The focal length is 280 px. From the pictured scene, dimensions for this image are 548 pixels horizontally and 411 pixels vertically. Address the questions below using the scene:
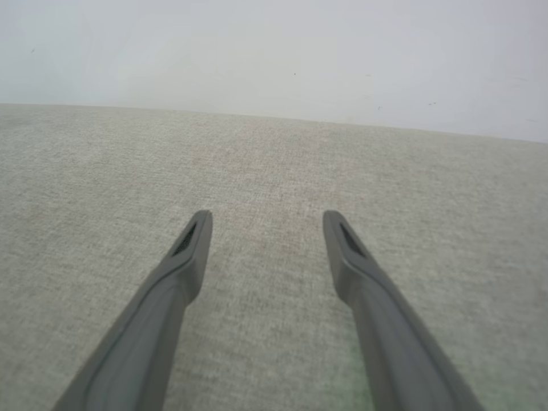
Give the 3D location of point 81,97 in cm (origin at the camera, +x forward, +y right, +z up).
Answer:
(52.2, -37.8, 21.2)

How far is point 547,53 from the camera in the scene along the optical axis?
34.2 centimetres

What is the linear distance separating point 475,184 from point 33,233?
249 millimetres

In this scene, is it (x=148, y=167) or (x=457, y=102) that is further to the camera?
(x=457, y=102)

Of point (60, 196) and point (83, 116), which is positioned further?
point (83, 116)

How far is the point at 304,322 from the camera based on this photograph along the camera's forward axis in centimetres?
9.8

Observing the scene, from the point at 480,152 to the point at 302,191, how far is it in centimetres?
15.9

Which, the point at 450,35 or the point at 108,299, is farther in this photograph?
the point at 450,35

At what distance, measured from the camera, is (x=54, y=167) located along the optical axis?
18.0 centimetres

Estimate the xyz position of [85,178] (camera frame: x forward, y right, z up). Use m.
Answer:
(0.169, -0.119, 0.017)

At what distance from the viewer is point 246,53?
1.366 feet

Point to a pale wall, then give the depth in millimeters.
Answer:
(264, 52), 410 millimeters

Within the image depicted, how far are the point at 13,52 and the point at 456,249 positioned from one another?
2.498 feet

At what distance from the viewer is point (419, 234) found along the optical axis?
135 mm

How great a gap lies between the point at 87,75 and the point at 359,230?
0.584 meters

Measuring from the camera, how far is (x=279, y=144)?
0.719ft

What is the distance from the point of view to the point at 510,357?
90mm

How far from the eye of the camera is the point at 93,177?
0.170 meters
